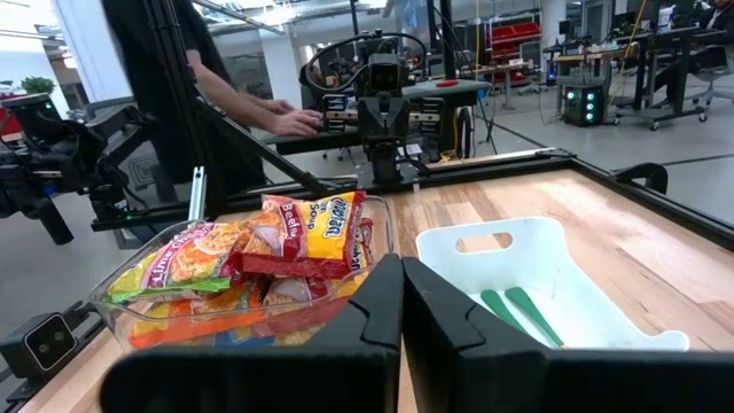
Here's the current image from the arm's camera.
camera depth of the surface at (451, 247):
38 centimetres
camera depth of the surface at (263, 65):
463 centimetres
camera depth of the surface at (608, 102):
448 centimetres
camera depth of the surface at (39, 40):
358 centimetres
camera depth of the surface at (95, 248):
307 centimetres
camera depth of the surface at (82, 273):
266 centimetres
